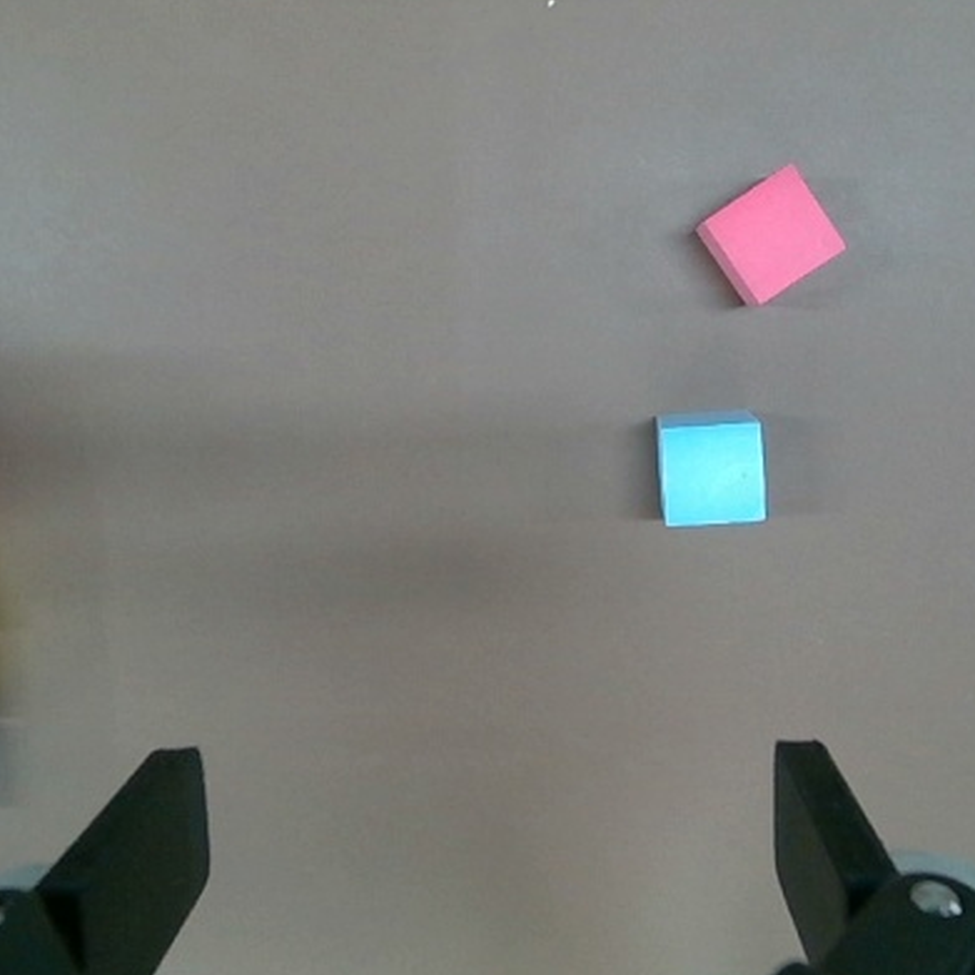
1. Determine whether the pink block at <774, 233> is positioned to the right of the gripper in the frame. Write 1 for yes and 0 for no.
1
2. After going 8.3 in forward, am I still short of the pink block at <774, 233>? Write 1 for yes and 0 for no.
1
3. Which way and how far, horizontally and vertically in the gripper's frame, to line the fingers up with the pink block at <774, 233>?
right by 5.5 in; up by 4.5 in
